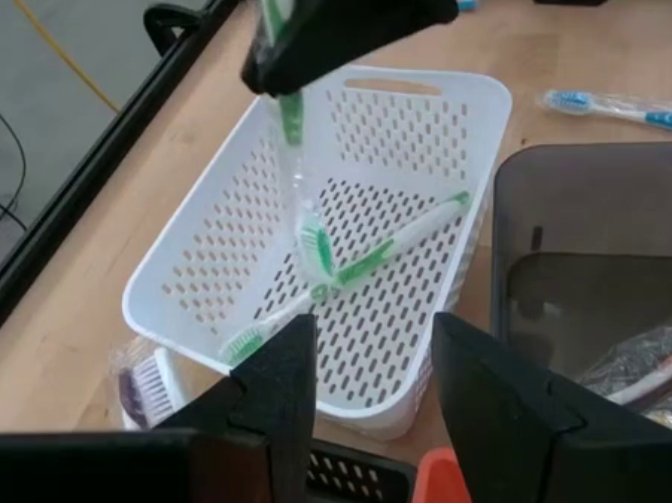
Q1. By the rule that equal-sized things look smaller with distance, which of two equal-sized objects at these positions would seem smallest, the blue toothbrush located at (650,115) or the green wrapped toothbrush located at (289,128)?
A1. The blue toothbrush

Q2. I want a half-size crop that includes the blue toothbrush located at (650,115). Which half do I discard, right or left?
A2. Left

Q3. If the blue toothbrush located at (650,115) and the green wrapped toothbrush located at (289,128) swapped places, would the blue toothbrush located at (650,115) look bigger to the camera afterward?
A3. Yes

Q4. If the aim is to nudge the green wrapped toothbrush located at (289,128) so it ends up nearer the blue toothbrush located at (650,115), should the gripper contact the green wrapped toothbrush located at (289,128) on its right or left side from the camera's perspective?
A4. Left

